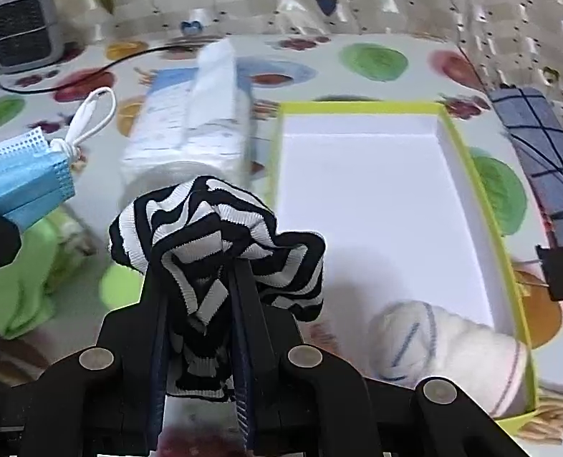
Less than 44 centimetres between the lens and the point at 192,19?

Nope.

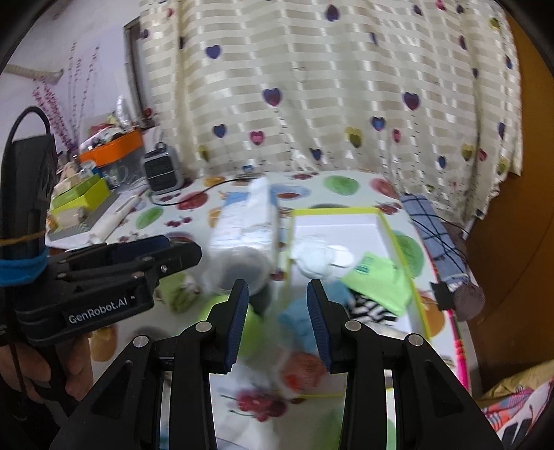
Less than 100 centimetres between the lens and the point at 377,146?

Yep.

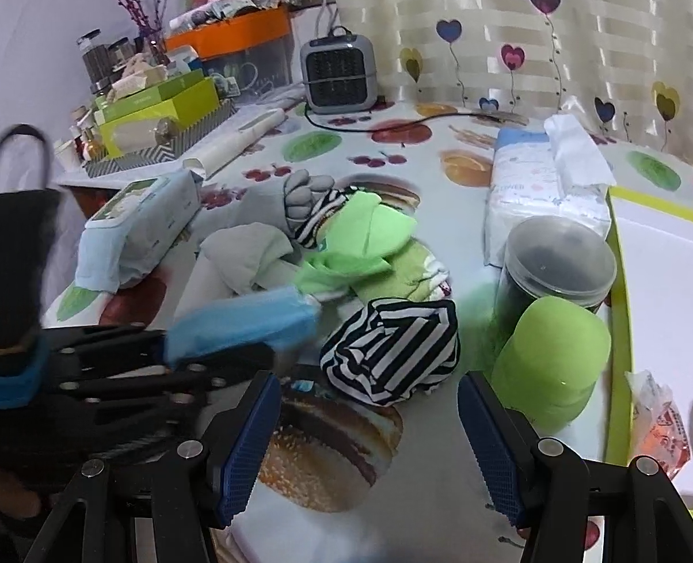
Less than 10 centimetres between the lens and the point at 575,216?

Nope.

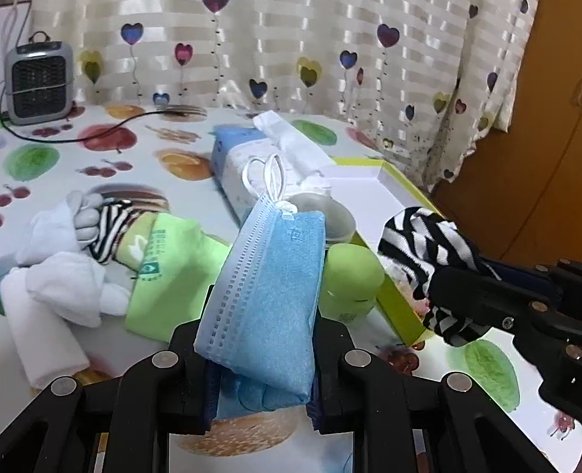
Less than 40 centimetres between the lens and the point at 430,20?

Nope.

